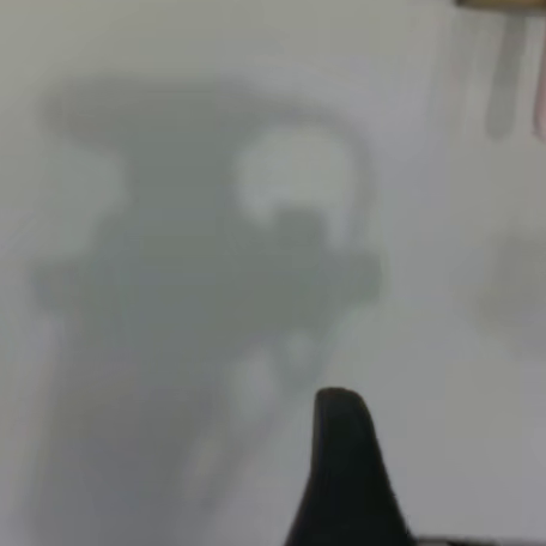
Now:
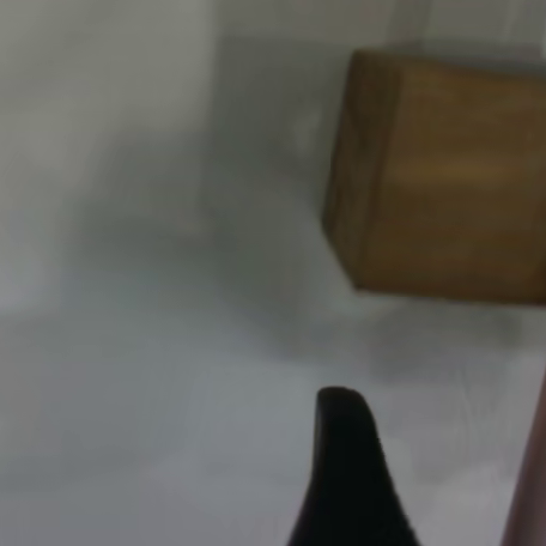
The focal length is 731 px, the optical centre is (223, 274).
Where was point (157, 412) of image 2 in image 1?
[388, 96]
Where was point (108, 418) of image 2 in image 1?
[367, 97]
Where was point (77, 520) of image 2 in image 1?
[347, 150]
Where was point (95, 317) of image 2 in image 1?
[367, 47]
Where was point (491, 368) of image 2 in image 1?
[536, 84]
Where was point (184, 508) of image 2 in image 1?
[396, 148]
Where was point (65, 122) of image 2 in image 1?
out of view
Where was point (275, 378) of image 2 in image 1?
[441, 82]
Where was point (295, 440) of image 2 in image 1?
[448, 115]
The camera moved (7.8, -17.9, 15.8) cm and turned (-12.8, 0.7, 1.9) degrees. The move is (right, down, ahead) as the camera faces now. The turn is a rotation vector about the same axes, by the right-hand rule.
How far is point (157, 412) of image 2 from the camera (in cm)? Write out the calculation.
In image 1: (388, 96)
Lens distortion: small
With the camera's turn undone = (388, 96) rotated by (12.8, -0.7, -1.9) degrees = (383, -95)
Shift in y = -95 - 412 = -507 px
Pixels from centre = -95 - 274 = -369 px
Depth = (focal length * move down - pixels from centre * move ahead) / shift = (731 * (-17.9) - (-369) * 15.8) / (-507) = (-13084.9 - (-5830.2)) / (-507) = -7254.7 / (-507) = 14.3 cm
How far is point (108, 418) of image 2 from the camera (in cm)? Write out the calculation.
In image 1: (367, 97)
Lens distortion: small
With the camera's turn undone = (367, 97) rotated by (12.8, -0.7, -1.9) degrees = (360, -93)
Shift in y = -93 - 418 = -511 px
Pixels from centre = -93 - 274 = -367 px
Depth = (focal length * move down - pixels from centre * move ahead) / shift = (731 * (-17.9) - (-367) * 15.8) / (-511) = (-13084.9 - (-5798.6)) / (-511) = -7286.3 / (-511) = 14.3 cm
